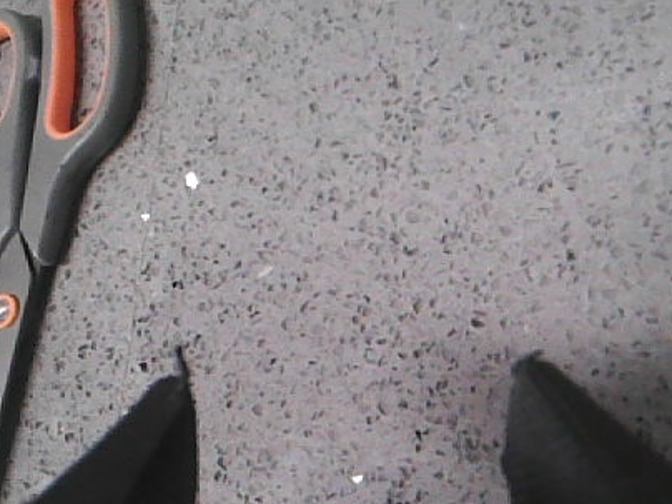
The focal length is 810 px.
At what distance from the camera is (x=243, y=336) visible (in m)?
0.223

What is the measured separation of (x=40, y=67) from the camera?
27.1 cm

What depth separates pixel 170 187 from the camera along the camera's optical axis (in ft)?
0.808

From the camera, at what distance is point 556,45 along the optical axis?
0.206 metres

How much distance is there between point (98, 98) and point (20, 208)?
4.2cm

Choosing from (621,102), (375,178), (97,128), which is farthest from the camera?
(97,128)

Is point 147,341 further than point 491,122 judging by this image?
Yes

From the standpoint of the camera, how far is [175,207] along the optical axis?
0.243 meters

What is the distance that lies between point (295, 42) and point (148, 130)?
55mm

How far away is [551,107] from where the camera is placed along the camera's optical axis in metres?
0.202

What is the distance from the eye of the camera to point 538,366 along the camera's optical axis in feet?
0.373

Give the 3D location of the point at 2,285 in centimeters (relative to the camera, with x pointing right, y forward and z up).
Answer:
(-10.2, 25.3, -1.0)

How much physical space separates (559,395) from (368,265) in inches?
4.46

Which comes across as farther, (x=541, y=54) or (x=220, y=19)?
(x=220, y=19)

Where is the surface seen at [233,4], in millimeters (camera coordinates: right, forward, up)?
(-32, 254, 78)

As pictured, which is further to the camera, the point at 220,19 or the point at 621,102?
the point at 220,19

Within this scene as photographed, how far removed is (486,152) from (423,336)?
50 mm

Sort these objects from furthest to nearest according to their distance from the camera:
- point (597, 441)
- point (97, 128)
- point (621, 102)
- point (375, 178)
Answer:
point (97, 128) > point (375, 178) > point (621, 102) > point (597, 441)

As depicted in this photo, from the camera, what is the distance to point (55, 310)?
25.2 cm

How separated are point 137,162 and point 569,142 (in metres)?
0.132

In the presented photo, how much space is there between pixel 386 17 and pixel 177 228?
0.087 m

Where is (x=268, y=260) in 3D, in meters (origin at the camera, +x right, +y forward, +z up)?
(-0.019, 0.225, -0.002)

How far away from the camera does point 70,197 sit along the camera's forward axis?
10.02 inches
